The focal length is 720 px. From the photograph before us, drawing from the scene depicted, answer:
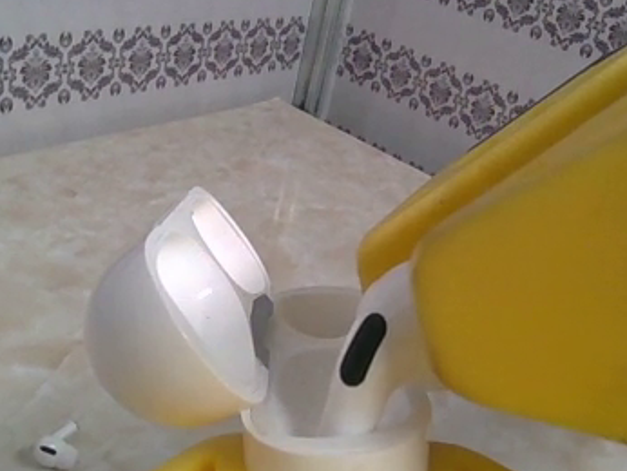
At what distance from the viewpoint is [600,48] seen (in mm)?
732

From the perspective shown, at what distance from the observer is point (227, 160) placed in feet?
2.434

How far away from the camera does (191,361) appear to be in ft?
0.223

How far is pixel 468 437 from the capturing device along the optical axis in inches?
18.11

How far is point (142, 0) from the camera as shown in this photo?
27.90 inches

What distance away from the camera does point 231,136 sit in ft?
2.608

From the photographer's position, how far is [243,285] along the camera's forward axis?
3.72 inches

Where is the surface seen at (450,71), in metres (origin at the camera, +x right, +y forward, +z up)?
(0.165, 0.850, 0.197)

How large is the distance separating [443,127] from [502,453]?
1.658 feet

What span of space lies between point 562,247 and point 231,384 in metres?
0.034

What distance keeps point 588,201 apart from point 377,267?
0.044 m

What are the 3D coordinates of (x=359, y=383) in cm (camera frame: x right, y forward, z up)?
(0.5, 7.7, -1.6)

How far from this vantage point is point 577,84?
0.343 ft

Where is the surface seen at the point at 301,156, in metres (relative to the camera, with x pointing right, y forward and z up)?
(-0.012, 0.785, 0.087)

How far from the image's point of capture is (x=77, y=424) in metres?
0.406

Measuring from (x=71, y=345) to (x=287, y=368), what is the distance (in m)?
0.411

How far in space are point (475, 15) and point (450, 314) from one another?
80.7 cm

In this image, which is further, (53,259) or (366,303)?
(53,259)

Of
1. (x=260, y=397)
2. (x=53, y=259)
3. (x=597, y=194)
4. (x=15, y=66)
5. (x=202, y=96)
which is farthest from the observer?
(x=202, y=96)

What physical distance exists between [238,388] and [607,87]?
6.6 centimetres

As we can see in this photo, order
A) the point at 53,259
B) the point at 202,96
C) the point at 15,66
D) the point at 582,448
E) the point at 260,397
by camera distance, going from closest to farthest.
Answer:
1. the point at 260,397
2. the point at 582,448
3. the point at 53,259
4. the point at 15,66
5. the point at 202,96

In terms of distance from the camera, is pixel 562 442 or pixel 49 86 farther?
pixel 49 86

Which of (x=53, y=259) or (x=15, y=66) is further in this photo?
(x=15, y=66)
